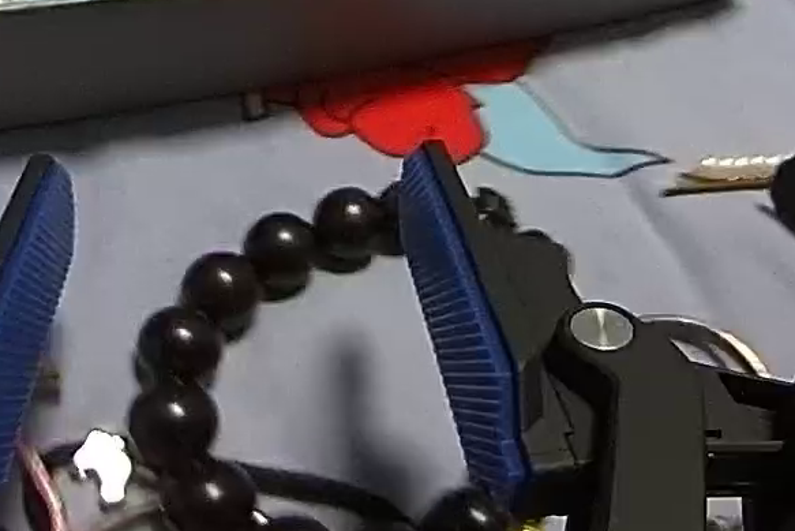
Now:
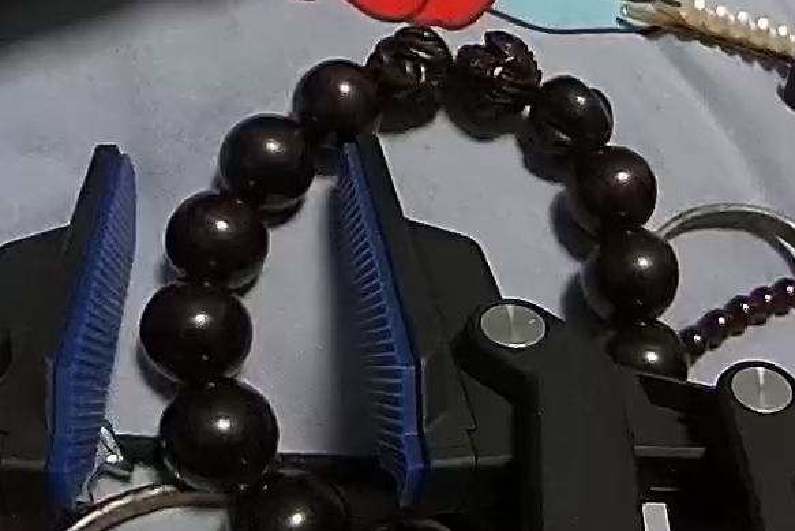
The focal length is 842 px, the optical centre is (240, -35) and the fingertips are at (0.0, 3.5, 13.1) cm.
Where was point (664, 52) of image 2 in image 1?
[628, 192]
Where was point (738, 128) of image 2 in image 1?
[687, 256]
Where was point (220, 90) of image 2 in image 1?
[257, 198]
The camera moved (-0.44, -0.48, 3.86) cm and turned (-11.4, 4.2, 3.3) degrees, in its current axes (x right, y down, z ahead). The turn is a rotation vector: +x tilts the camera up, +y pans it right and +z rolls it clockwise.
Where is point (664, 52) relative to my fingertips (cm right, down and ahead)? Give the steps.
In image 1: (628, 192)
Lens distortion: significant, but it mostly cancels in the depth
With the camera's turn undone = (628, 192) rotated by (11.4, -4.2, -3.3) degrees = (552, -4)
Disparity in x = 552 − 664 = -112 px
Pixels from centre = 552 − 240 = 312 px
Depth = (focal length × move right − pixels from centre × move ahead) ÷ disparity = (842 × (-0.44) − 312 × 3.86) ÷ (-112) = (-370.48 − 1204.32) ÷ (-112) = -1574.8 ÷ (-112) = 14.1 cm
Right of the camera ≈ 7.9 cm
Down from the camera ≈ 1.6 cm
From the fingertips = (right, down, depth) − fingertips = (7.9, 1.6, 14.1) − (0.0, 3.5, 13.1) = (7.9, -1.9, 1.0) cm
Is that point where the fingertips would close? no
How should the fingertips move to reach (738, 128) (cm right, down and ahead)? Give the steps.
In image 1: (687, 256)
Lens distortion: significant, but it mostly cancels in the depth
With the camera's turn undone = (687, 256) rotated by (11.4, -4.2, -3.3) degrees = (604, 50)
Disparity in x = 604 − 738 = -134 px
Pixels from centre = 604 − 240 = 364 px
Depth = (focal length × move right − pixels from centre × move ahead) ÷ disparity = (842 × (-0.44) − 364 × 3.86) ÷ (-134) = (-370.48 − 1405.04) ÷ (-134) = -1775.52 ÷ (-134) = 13.3 cm
Right of the camera ≈ 9.1 cm
Down from the camera ≈ 3.0 cm
From the fingertips = (right, down, depth) − fingertips = (9.1, 3.0, 13.3) − (0.0, 3.5, 13.1) = (9.1, -0.5, 0.2) cm
Is that point where the fingertips would close? no
